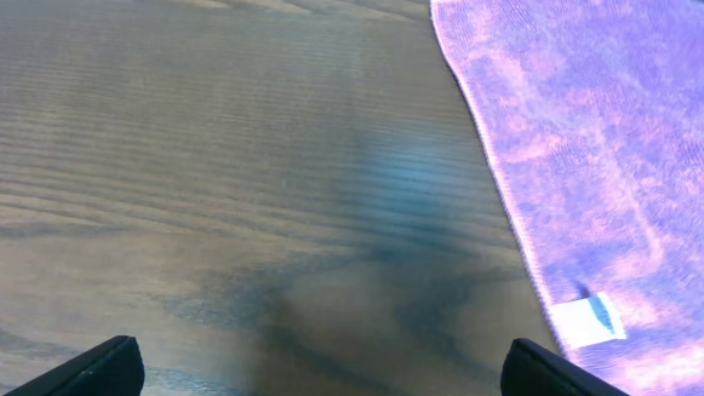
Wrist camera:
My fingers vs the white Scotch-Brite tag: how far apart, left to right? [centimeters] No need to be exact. 13 cm to the right
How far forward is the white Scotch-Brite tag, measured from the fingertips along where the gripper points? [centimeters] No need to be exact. Approximately 8 cm
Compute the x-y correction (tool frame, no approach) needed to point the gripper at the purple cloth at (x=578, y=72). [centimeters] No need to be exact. 18 cm to the right, 4 cm up
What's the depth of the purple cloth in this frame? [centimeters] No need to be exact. Approximately 27 cm
